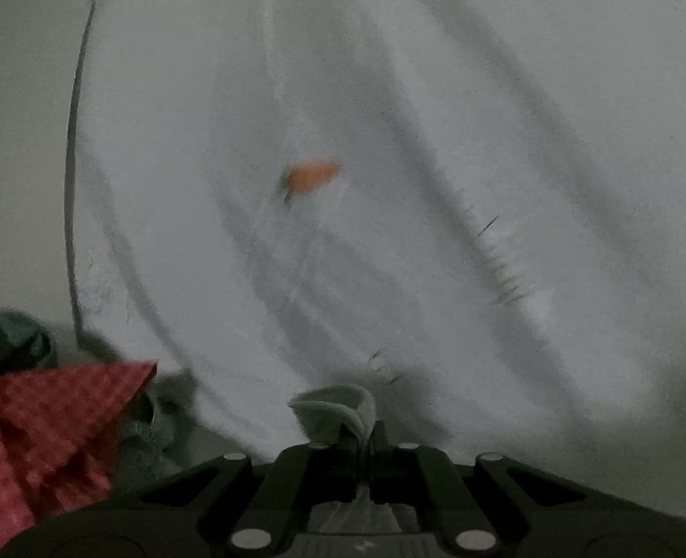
<question>How far does the camera sit from the spot at pixel (324, 211)? Use a full sentence.</question>
<answer>The spot at pixel (324, 211) lies at roughly 35.9 centimeters from the camera.</answer>
<question>how far away is the spot at pixel (249, 315) from the camera in this shot
Use a full sentence.</question>
<answer>Measured from the camera, the spot at pixel (249, 315) is 42.1 centimeters away.</answer>
<question>How far away does the spot at pixel (173, 329) sit from the point where this was shot? Use a full sentence.</question>
<answer>Measured from the camera, the spot at pixel (173, 329) is 45.6 centimeters away.</answer>
